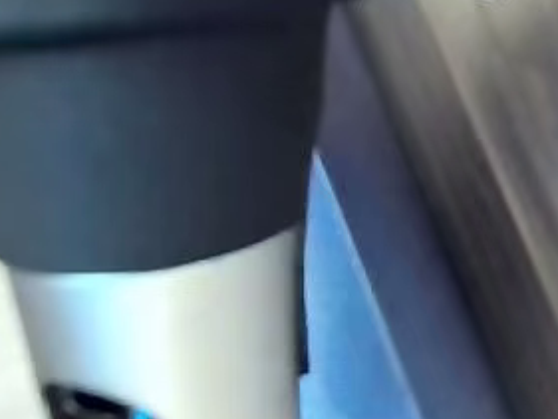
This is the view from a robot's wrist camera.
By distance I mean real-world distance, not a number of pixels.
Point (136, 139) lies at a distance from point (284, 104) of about 0.015 metres.
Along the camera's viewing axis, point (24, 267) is 0.070 metres out.
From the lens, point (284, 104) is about 0.063 metres away.
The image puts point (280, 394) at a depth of 0.077 metres.
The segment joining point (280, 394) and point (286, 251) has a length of 0.018 metres.
